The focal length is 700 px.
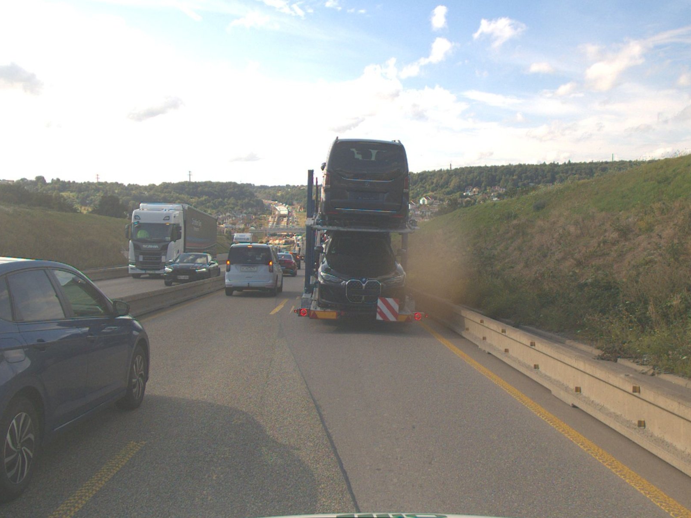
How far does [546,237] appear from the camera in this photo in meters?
33.2

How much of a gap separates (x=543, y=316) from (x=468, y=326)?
8.36 ft

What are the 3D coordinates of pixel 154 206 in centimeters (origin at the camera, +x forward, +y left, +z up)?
(4057, 1107, 290)

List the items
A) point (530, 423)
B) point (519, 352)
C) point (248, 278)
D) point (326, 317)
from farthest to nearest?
point (248, 278) > point (326, 317) > point (519, 352) > point (530, 423)

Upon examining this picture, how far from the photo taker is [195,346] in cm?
1168

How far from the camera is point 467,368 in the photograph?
9.74 metres

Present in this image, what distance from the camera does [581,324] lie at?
1389cm

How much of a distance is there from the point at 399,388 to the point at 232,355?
11.3ft

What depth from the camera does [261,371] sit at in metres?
9.30

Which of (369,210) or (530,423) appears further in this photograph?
(369,210)

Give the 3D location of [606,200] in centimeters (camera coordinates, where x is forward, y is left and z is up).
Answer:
(3391, -1275, 271)

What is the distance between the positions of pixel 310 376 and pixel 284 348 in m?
2.64

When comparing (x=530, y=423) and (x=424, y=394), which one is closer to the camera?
(x=530, y=423)

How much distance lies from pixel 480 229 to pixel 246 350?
39882 millimetres

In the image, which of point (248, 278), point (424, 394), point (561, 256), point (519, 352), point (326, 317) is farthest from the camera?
point (561, 256)

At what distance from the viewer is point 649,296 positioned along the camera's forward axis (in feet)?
40.8

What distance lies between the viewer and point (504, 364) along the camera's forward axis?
396 inches

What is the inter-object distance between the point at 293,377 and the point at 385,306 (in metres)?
4.83

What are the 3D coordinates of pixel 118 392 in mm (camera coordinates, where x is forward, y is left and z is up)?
(6137, 1990, -1114)

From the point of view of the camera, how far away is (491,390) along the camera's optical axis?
8060 millimetres

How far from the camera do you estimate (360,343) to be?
12.4 metres

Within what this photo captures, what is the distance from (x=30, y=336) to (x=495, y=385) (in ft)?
18.0

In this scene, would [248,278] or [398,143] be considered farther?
[248,278]
